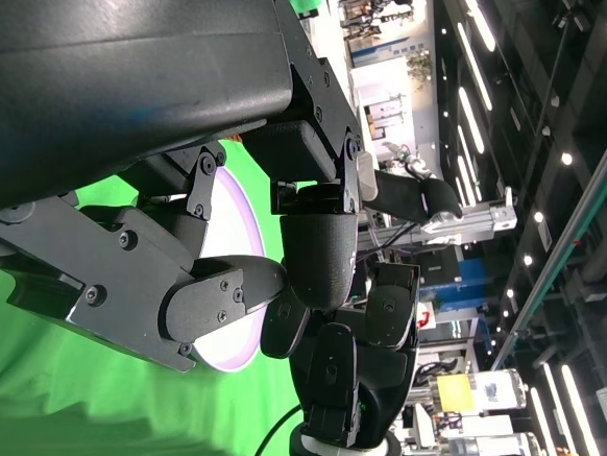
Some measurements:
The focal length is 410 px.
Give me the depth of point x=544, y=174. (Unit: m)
4.96 meters
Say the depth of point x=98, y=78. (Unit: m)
0.05 meters
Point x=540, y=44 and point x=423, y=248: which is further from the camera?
point x=540, y=44
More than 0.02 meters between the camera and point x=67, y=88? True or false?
true
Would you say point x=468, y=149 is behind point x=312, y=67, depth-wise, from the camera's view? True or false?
true
